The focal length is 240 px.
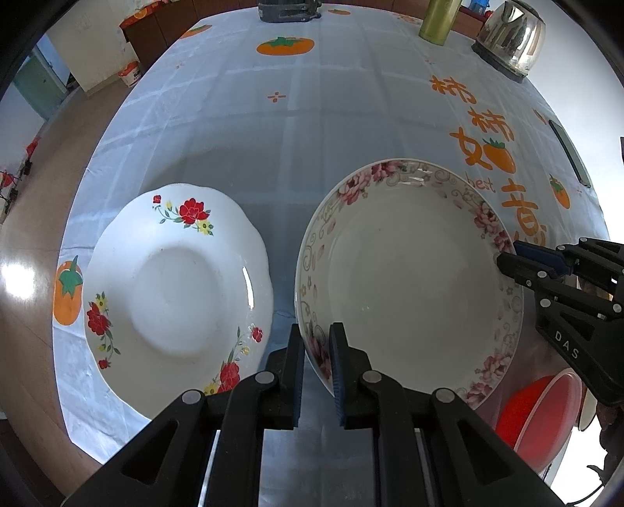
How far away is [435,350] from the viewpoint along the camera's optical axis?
151mm

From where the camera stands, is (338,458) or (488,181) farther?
(488,181)

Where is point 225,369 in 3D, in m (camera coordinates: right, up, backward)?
(-0.059, -0.067, -0.140)

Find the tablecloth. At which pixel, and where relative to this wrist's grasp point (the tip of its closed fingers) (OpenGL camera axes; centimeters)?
(312, 129), offset (-0.2, 16.8, -7.2)

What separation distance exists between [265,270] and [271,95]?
21.0cm

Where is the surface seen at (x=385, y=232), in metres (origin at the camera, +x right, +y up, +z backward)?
(0.049, 0.025, -0.158)

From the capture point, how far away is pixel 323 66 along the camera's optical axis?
0.232 meters

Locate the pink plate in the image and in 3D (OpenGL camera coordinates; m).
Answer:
(410, 281), at (0.067, -0.009, -0.158)

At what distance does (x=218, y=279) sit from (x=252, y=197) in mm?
71

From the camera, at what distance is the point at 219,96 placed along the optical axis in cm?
21.8

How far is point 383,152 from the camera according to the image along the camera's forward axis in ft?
0.647

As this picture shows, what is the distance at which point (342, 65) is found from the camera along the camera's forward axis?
0.766 ft

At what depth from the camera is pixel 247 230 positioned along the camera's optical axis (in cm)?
14.9

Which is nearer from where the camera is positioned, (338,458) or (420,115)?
(338,458)

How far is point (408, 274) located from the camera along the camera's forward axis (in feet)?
0.521

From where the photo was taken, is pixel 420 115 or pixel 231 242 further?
pixel 420 115

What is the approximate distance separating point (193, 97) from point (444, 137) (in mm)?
309

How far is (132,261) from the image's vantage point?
0.536ft

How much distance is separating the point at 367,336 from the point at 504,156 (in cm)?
28.2
